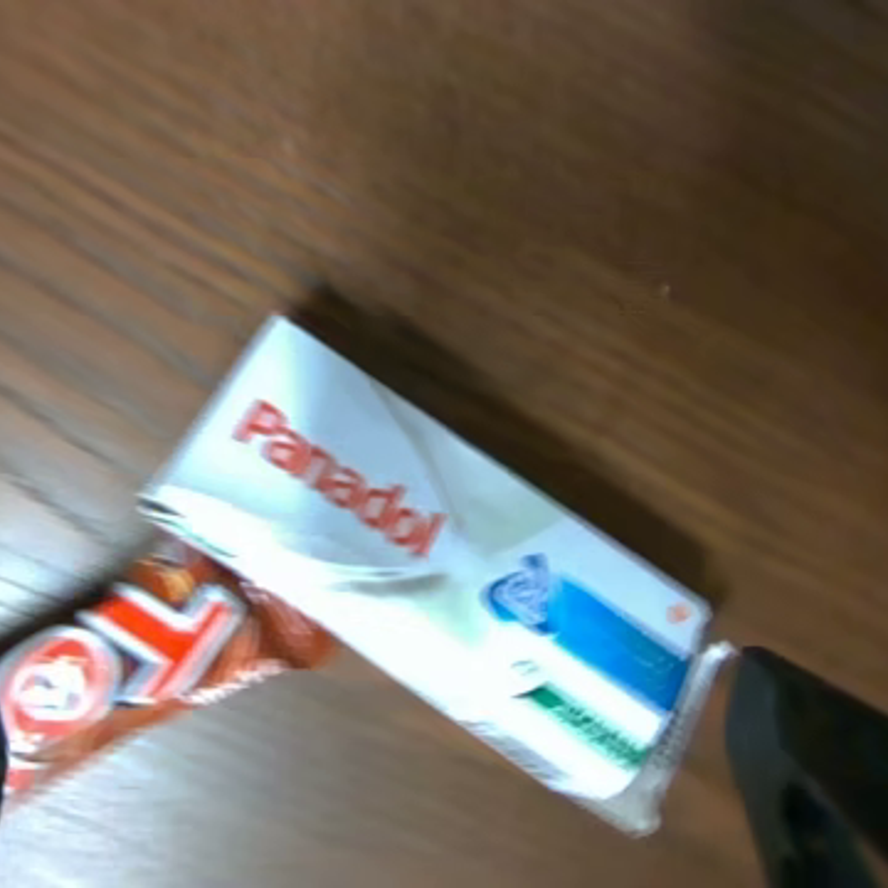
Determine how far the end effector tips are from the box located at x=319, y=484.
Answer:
~0.080 m
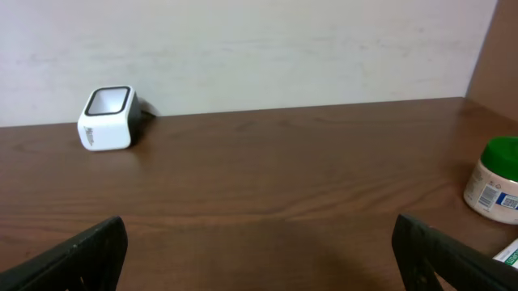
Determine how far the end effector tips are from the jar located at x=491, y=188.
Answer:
~0.329 m
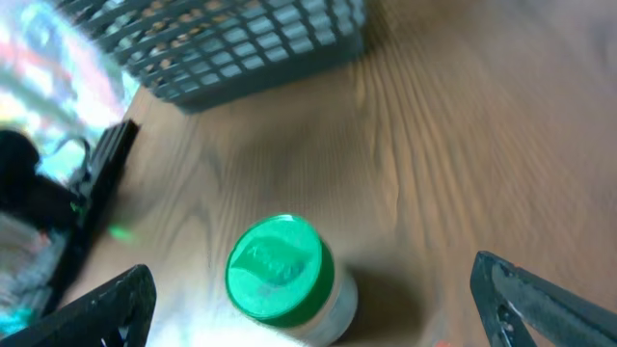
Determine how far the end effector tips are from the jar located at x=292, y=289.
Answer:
~0.083 m
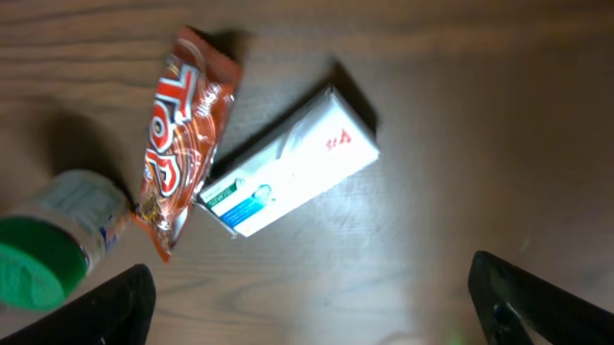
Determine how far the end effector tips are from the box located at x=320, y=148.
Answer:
~0.111 m
